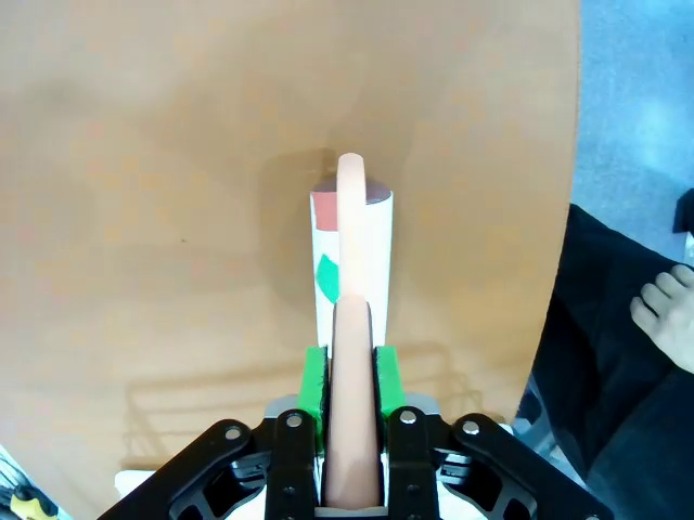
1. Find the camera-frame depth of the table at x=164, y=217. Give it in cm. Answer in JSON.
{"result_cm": 21.6}
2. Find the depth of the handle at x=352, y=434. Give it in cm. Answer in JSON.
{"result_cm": 10.4}
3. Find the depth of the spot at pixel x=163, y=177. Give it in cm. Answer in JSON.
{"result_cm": 20.4}
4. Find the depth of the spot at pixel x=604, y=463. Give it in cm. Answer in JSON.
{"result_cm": 35.4}
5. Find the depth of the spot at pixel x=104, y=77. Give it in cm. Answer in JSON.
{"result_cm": 17.1}
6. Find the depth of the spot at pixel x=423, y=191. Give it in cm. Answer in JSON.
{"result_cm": 23.1}
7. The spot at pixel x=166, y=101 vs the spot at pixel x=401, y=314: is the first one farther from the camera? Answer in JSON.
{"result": false}
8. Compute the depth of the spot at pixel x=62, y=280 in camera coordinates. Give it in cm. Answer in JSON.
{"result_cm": 22.3}
